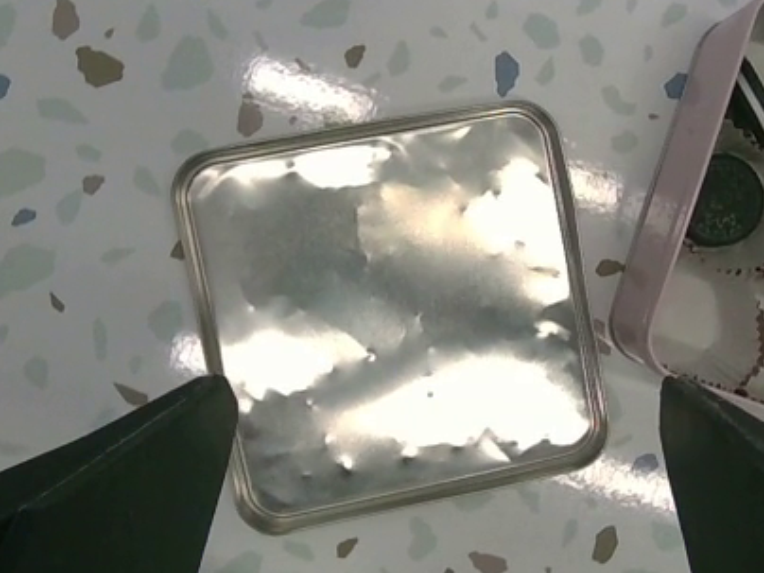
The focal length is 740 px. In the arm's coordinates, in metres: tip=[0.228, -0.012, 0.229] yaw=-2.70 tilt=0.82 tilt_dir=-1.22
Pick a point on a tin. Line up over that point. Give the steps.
Tin: pixel (662, 263)
Going straight down, the gripper lands at: (418, 307)
Error right in the picture ≈ 0.109 m
Error up in the picture ≈ 0.022 m
Picture right, in the arm's axes = (cos(yaw), sin(yaw)) = (cos(-2.70), sin(-2.70)) = (-0.904, -0.427)
Picture up, in the arm's axes = (-sin(yaw), cos(yaw)) = (0.427, -0.904)
Move = error right × picture right + error up × picture up = 0.109 × (-0.904, -0.427) + 0.022 × (0.427, -0.904) = (-0.089, -0.066) m
Target = tip + move = (0.228, -0.012) + (-0.089, -0.066) = (0.139, -0.078) m
Length of the move = √((-0.089)² + (-0.066)²) = 0.111 m
Lined up to begin with (within 0.02 m)? 0.111 ≥ 0.02, so no
